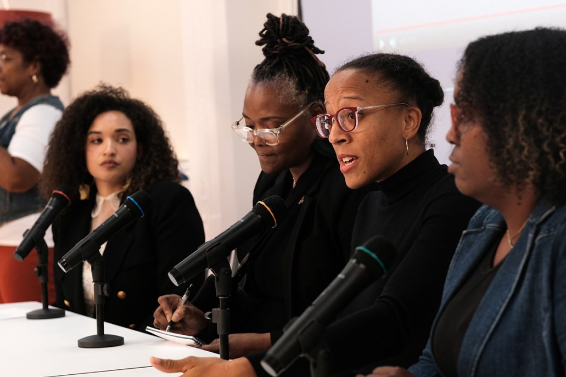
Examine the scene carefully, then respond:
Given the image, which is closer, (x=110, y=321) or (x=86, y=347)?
(x=86, y=347)

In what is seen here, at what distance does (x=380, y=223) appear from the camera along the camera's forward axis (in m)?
2.01

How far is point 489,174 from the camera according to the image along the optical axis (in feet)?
4.41

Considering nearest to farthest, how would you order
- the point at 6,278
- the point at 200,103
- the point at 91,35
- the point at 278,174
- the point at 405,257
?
the point at 405,257, the point at 278,174, the point at 6,278, the point at 200,103, the point at 91,35

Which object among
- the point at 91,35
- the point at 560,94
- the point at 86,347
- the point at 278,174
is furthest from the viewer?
the point at 91,35

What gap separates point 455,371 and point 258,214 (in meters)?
0.56

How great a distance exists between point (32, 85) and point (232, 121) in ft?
3.39

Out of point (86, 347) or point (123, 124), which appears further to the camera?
point (123, 124)

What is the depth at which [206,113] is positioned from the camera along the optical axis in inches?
170

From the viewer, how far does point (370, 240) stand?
3.90ft

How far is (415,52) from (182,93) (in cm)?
195

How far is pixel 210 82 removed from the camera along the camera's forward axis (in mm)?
4281

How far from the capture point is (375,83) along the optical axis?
6.64 feet

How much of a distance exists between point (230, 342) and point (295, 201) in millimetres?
490

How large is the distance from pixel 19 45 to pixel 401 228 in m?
2.80

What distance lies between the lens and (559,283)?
4.01 feet

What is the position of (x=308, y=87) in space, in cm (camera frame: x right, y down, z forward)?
(8, -32, 257)

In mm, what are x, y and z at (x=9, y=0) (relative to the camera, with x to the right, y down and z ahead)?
(-2117, -1453, 6192)

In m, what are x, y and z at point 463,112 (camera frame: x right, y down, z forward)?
(0.31, -0.13, 1.37)

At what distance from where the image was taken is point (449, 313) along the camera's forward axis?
1.47 meters

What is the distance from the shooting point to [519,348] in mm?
1259

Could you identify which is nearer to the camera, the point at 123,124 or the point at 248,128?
the point at 248,128

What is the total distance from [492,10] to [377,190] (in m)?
1.33
